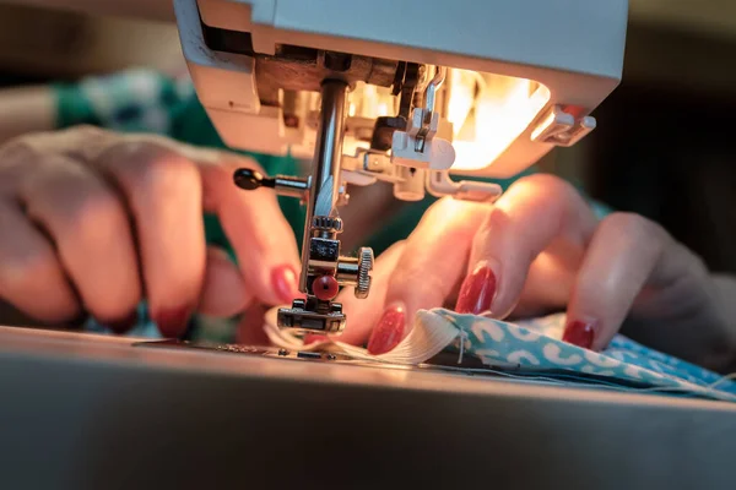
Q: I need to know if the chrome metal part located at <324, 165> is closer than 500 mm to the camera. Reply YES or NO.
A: YES
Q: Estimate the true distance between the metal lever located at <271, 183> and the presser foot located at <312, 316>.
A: 48 mm
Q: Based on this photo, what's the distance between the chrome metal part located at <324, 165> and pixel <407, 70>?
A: 37 mm
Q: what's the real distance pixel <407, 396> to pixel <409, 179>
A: 124 mm
